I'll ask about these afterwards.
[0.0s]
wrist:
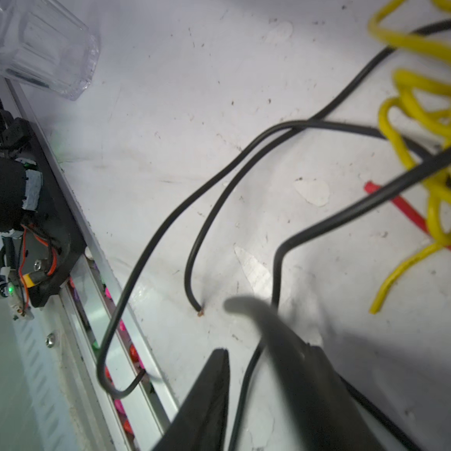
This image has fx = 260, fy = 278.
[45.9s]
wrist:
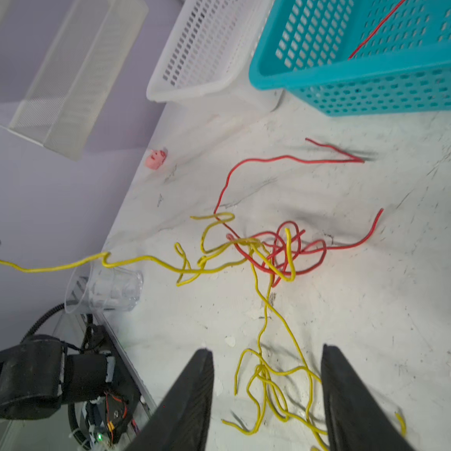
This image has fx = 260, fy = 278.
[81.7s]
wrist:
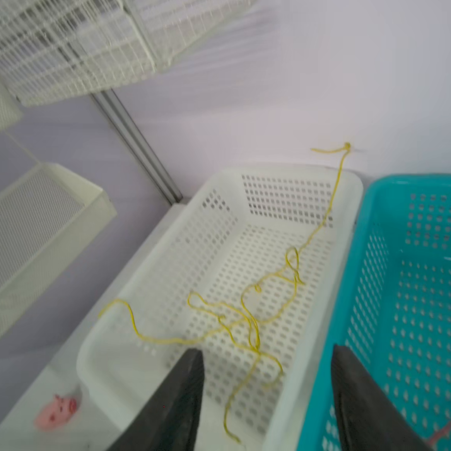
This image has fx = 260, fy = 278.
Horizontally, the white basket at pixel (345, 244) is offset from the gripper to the right.
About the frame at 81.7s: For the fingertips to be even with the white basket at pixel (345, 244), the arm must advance 181 mm.
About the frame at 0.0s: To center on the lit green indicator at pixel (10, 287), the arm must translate left.
